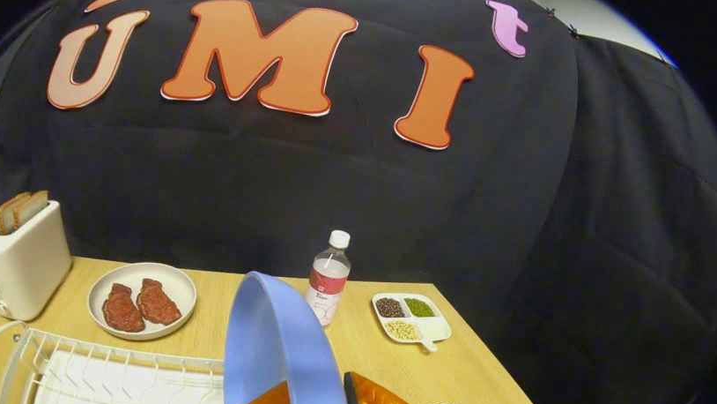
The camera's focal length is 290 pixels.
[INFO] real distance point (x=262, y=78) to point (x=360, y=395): 23.2 inches
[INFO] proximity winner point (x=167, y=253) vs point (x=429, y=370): point (x=429, y=370)
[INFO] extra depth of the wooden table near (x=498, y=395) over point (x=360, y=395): 10.0 inches
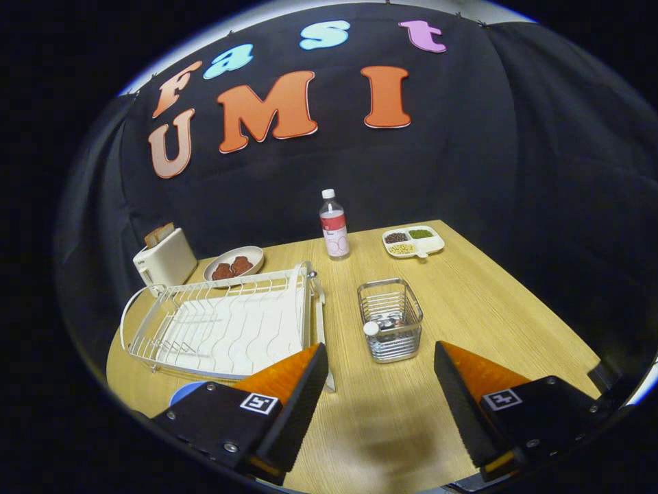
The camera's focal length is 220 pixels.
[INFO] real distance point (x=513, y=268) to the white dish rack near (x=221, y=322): 40.9 inches
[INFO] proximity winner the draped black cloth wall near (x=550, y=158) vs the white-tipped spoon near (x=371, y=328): the white-tipped spoon
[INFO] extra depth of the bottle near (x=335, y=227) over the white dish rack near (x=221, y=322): 5.2 inches
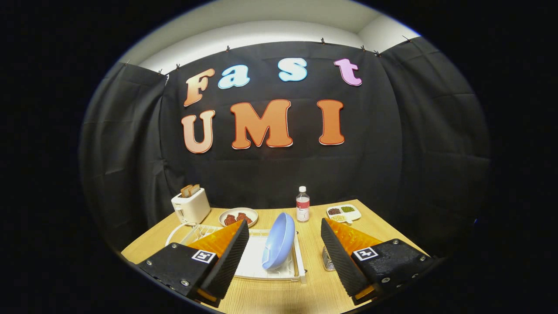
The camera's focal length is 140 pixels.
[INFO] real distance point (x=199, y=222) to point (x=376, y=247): 28.2 inches
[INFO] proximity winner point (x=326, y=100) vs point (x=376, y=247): point (x=376, y=247)
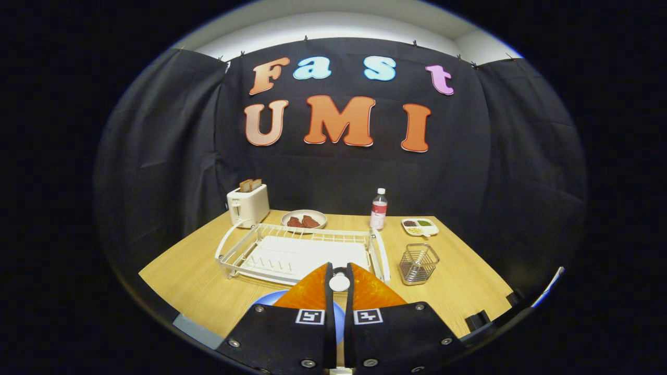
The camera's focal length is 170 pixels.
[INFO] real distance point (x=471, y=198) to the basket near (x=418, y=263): 29.9 inches
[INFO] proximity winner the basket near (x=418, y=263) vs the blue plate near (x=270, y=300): the blue plate
